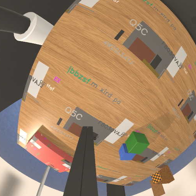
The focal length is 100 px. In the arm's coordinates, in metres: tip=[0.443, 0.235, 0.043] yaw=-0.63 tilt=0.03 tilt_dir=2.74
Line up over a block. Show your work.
Block: at (136, 143)
Spot straight below the gripper: (93, 93)
Error right in the picture ~ 0.125 m
Error up in the picture ~ -0.127 m
Picture right, in the arm's axes = (cos(yaw), sin(yaw)) = (cos(-0.63), sin(-0.63)) = (0.808, -0.589)
Picture up, in the arm's axes = (-sin(yaw), cos(yaw)) = (0.589, 0.808)
Move = error right * picture right + error up * picture up = 0.125 * (0.808, -0.589) + (-0.127) * (0.589, 0.808) = (0.026, -0.176) m
Target = tip + move = (0.443, 0.235) + (0.026, -0.176) = (0.469, 0.059) m
Distance to move = sqrt(0.026**2 + (-0.176)**2) = 0.178 m
Lined up before the move (within 0.02 m)? 0.178 >= 0.02, so no
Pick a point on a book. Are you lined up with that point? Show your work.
Book: at (48, 153)
Spot straight below the gripper: (93, 93)
Error right in the picture ~ -0.179 m
Error up in the picture ~ -0.230 m
Picture right, in the arm's axes = (cos(yaw), sin(yaw)) = (cos(-0.63), sin(-0.63)) = (0.808, -0.589)
Picture up, in the arm's axes = (-sin(yaw), cos(yaw)) = (0.589, 0.808)
Move = error right * picture right + error up * picture up = -0.179 * (0.808, -0.589) + (-0.230) * (0.589, 0.808) = (-0.280, -0.080) m
Target = tip + move = (0.443, 0.235) + (-0.280, -0.080) = (0.163, 0.155) m
Distance to move = sqrt((-0.280)**2 + (-0.080)**2) = 0.291 m
Lined up (within 0.02 m)? 0.291 >= 0.02, so no
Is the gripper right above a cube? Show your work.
Cube: at (125, 153)
Spot straight below the gripper: (93, 93)
Error right in the picture ~ 0.102 m
Error up in the picture ~ -0.184 m
Picture right, in the arm's axes = (cos(yaw), sin(yaw)) = (cos(-0.63), sin(-0.63)) = (0.808, -0.589)
Picture up, in the arm's axes = (-sin(yaw), cos(yaw)) = (0.589, 0.808)
Move = error right * picture right + error up * picture up = 0.102 * (0.808, -0.589) + (-0.184) * (0.589, 0.808) = (-0.026, -0.209) m
Target = tip + move = (0.443, 0.235) + (-0.026, -0.209) = (0.417, 0.026) m
Distance to move = sqrt((-0.026)**2 + (-0.209)**2) = 0.211 m
Lined up (within 0.02 m)? 0.211 >= 0.02, so no
